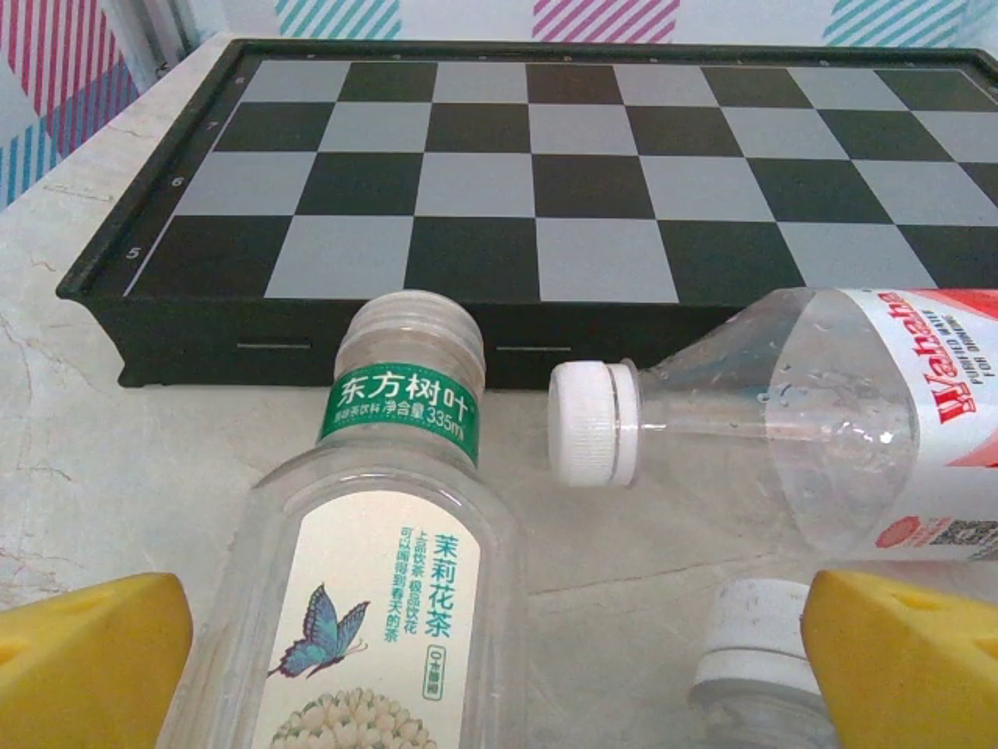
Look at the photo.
Prompt: For the Wahaha bottle near column 813, row 414 to switch to the other side of the gripper, must it move right or left in the camera's view?
Response: Left

Prompt: If you covered the half of the photo that doesn't show the Wahaha bottle near column 813, row 414, which half would stay visible, right or left?
Response: Right

